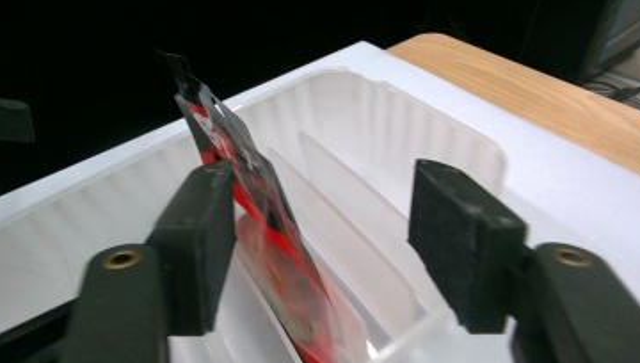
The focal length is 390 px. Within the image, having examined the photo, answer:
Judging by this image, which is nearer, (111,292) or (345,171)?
(111,292)

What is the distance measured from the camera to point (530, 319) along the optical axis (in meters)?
0.071

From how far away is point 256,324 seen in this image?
0.711 feet

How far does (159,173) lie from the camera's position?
0.693 ft

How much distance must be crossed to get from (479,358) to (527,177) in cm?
13.7

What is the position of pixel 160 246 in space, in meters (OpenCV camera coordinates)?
(-0.030, 0.012, 0.071)

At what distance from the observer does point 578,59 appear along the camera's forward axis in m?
1.234

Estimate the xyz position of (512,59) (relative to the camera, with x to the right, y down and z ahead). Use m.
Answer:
(0.599, -0.379, 1.223)

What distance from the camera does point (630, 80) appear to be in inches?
54.14

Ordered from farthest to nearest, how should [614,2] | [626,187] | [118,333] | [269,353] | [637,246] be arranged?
[614,2] > [626,187] > [637,246] > [269,353] > [118,333]

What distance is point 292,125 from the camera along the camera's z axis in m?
0.245

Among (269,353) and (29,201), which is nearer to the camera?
(269,353)

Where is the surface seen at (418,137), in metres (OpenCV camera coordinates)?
(0.052, -0.023, 0.207)

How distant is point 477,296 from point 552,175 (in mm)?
233

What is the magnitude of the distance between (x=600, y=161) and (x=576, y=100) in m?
0.105

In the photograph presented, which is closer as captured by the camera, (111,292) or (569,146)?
(111,292)

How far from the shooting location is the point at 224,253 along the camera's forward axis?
9.0cm

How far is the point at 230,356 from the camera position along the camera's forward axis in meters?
0.208

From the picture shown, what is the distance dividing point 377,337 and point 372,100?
0.428ft

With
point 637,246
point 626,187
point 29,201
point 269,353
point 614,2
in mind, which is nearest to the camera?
point 269,353

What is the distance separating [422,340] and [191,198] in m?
0.166

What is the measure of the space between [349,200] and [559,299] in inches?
6.47

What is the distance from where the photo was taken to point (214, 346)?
0.213 meters
